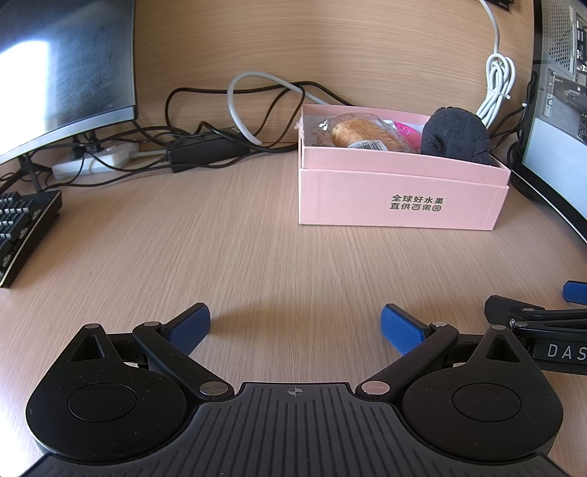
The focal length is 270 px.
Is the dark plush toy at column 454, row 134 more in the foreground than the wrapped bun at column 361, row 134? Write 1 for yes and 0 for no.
1
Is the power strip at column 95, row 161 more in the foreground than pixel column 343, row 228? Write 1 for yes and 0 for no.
0
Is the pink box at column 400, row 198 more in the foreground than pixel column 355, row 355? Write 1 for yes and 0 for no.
0
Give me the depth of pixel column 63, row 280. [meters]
0.171 meters
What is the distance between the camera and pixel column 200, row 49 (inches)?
11.9 inches
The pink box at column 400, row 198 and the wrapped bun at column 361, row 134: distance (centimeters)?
7.0 centimeters
